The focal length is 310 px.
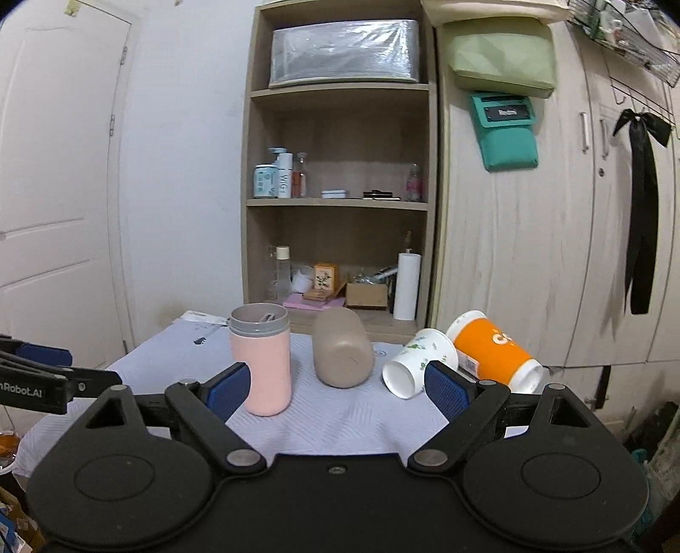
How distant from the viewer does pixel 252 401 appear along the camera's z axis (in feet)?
1.02

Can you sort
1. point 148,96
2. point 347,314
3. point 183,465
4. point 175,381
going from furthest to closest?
point 148,96 > point 347,314 > point 175,381 > point 183,465

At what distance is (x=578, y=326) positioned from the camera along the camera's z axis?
2.058 ft

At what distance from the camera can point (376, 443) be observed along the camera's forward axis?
287 millimetres

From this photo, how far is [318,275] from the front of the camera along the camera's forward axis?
98.7cm

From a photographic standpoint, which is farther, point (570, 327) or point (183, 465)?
point (570, 327)

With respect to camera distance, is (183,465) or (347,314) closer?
(183,465)

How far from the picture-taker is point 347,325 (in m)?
0.40

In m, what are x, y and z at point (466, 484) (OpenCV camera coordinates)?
(0.024, 0.034, 0.046)

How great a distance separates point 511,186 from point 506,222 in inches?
3.23

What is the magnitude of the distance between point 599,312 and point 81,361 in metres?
1.90

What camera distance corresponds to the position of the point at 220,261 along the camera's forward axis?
1214 millimetres

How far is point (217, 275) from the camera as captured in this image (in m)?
1.23

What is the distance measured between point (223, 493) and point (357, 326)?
0.36 metres

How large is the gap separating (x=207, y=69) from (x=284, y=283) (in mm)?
992

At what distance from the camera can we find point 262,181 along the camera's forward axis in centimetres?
76.8

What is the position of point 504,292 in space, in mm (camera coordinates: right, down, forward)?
(388, -7, 649)

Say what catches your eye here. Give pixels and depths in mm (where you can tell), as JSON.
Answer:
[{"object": "orange cup", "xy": [493, 350], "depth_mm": 365}, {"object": "taupe cup", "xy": [342, 348], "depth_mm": 361}, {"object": "white floral paper cup", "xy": [419, 363]}, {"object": "white door", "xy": [55, 213]}]
